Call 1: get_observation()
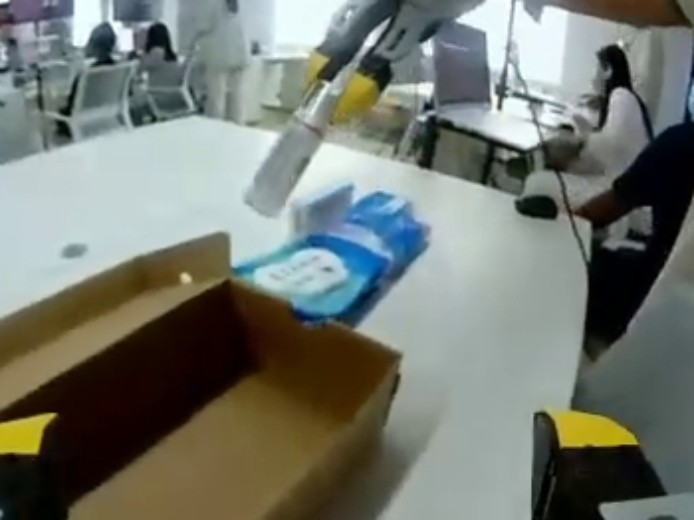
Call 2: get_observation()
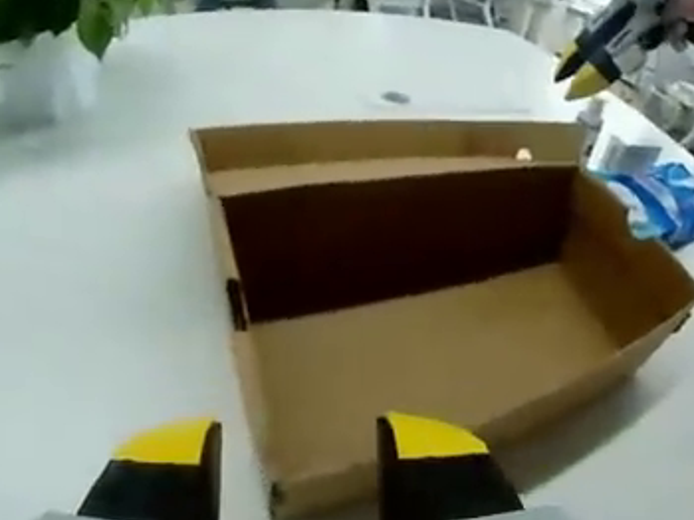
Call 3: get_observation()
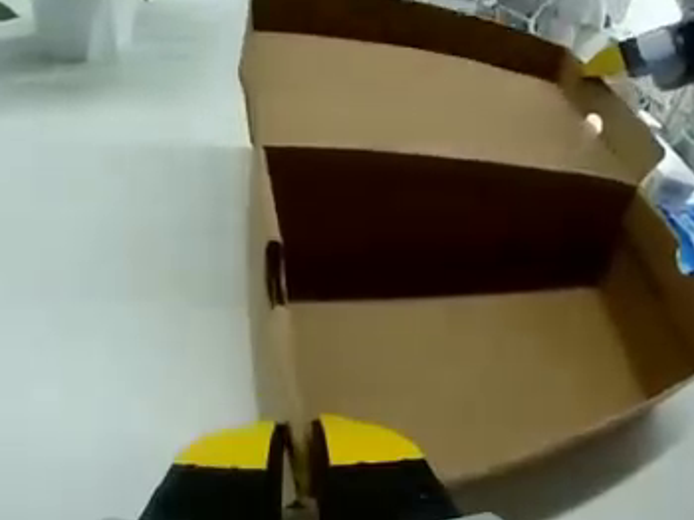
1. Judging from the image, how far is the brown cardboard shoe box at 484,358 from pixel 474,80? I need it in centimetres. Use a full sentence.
The 3D distance between the brown cardboard shoe box at 484,358 and pixel 474,80 comes to 20.9 cm.
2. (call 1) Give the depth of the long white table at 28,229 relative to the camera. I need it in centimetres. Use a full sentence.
The long white table at 28,229 appears at a camera distance of 51.4 cm.
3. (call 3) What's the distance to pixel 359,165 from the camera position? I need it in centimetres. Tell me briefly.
Pixel 359,165 sits 19.7 cm from the camera.
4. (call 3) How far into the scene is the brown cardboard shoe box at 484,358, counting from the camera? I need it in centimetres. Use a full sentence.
The distance between the camera and the brown cardboard shoe box at 484,358 comes out to 22.8 cm.
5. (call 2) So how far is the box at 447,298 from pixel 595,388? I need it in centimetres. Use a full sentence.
Between the box at 447,298 and pixel 595,388, the distance is 12.9 cm.
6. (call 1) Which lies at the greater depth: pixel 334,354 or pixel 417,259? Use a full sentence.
In terms of distance to the camera, between pixel 334,354 and pixel 417,259 the larger belongs to pixel 417,259.
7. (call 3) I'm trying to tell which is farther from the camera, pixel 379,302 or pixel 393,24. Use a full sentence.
Of pixel 379,302 and pixel 393,24, the camera is farther from pixel 393,24.
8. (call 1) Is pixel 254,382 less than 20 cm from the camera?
no
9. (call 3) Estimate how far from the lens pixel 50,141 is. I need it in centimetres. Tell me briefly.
The camera sees pixel 50,141 at a depth of 28.6 cm.
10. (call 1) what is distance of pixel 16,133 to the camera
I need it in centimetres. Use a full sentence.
Relative to the camera, pixel 16,133 sits at a depth of 215.9 cm.
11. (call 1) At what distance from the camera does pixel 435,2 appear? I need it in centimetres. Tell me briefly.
The camera is separated from pixel 435,2 by 29.2 cm.
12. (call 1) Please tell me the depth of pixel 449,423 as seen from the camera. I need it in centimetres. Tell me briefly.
The depth of pixel 449,423 is 32.8 cm.
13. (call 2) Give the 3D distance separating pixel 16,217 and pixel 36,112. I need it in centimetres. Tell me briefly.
The 3D distance between pixel 16,217 and pixel 36,112 comes to 20.7 cm.
